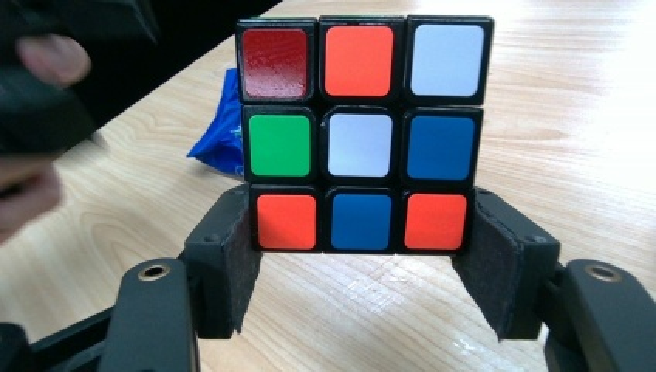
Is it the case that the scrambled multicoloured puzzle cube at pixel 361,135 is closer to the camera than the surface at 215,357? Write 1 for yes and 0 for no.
1
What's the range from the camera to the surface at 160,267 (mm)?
around 66 mm
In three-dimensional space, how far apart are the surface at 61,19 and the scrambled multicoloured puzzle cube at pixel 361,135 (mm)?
around 158 mm
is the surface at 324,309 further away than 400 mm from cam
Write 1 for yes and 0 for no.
0
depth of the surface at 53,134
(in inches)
around 4.1 in
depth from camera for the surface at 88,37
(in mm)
around 157 mm
